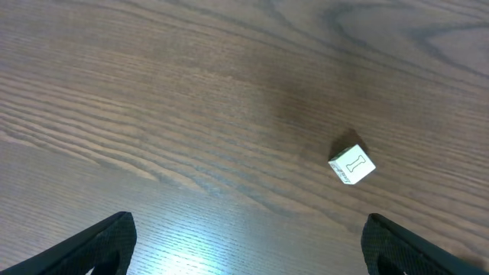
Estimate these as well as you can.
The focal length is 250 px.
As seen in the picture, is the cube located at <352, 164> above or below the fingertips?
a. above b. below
a
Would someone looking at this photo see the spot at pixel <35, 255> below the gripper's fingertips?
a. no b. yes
b
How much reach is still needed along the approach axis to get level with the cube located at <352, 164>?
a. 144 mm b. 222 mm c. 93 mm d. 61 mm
a
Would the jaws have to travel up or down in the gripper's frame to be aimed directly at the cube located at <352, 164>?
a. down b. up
a
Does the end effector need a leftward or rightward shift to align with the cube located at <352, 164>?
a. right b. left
a
